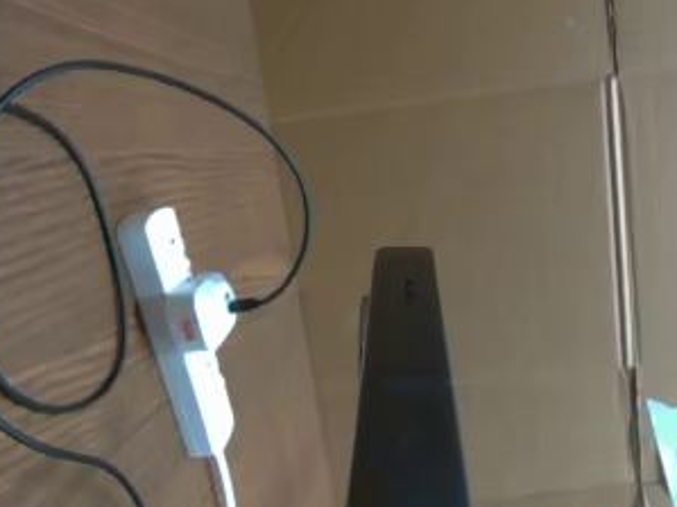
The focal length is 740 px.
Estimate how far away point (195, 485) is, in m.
0.624
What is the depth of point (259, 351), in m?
0.824
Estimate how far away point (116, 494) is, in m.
0.498
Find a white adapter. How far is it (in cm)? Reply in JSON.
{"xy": [184, 299], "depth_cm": 54.1}
